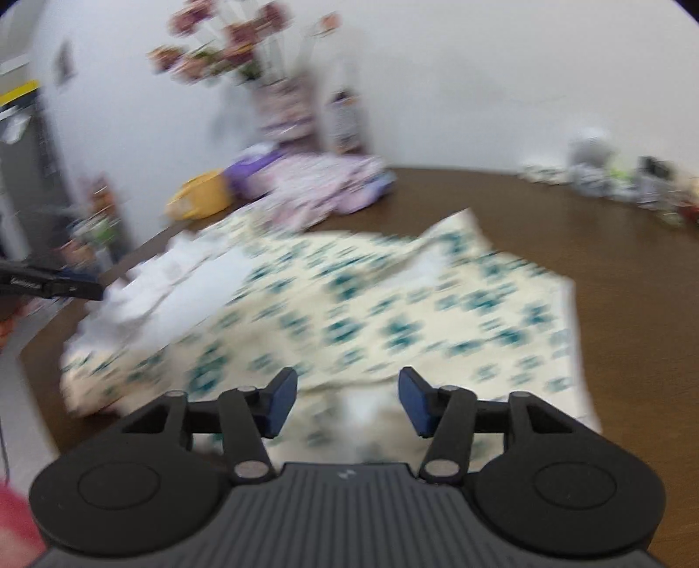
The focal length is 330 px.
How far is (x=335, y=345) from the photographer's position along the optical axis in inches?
10.50

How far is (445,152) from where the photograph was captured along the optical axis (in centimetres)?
66.5

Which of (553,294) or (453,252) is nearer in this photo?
(553,294)

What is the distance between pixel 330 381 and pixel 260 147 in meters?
0.598

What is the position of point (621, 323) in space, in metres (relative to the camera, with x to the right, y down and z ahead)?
(0.266, 0.027, 0.235)

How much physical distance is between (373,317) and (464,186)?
1.285ft

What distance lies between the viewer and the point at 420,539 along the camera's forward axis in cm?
3.9

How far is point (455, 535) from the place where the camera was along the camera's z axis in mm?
39

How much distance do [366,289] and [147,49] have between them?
1.334 metres

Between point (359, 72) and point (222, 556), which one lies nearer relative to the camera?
point (222, 556)

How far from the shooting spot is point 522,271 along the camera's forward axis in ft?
0.982

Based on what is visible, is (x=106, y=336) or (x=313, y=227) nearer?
(x=106, y=336)

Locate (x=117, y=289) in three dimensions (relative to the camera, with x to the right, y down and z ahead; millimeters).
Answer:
(-350, -9, 402)

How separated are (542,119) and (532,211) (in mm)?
266

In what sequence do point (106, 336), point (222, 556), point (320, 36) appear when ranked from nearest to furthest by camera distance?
point (222, 556) < point (106, 336) < point (320, 36)

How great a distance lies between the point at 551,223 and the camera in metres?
0.406

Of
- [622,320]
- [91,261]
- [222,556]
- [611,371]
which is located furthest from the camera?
[91,261]

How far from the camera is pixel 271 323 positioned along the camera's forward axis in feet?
0.993

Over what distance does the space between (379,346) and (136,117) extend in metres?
1.473

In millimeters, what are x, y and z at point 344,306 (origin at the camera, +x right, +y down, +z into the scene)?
(-4, 10, 306)

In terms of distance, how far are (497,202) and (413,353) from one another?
364 millimetres

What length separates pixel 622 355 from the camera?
206 millimetres

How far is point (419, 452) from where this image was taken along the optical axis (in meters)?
0.180
